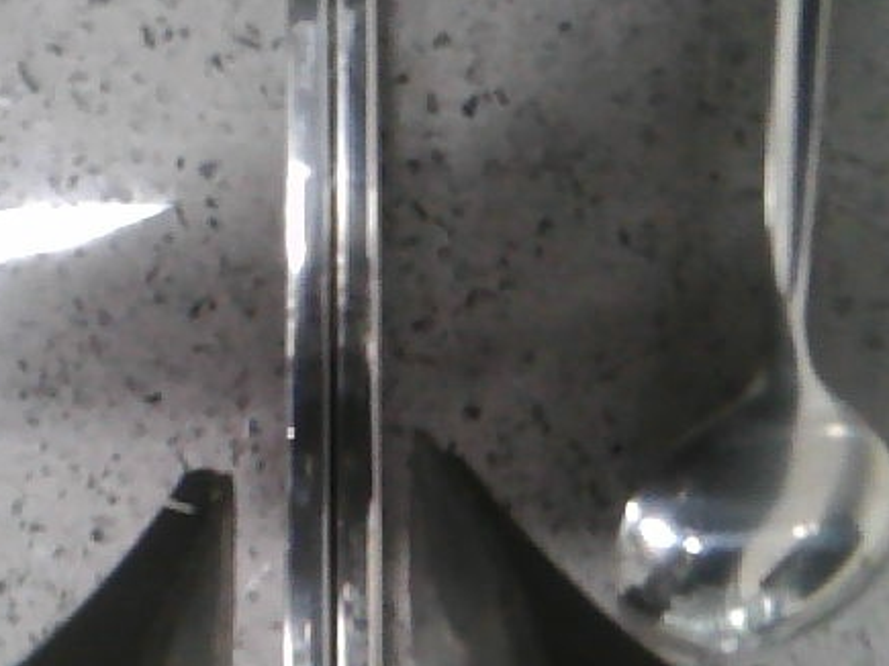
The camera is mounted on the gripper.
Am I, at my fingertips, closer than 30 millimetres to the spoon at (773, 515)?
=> No.
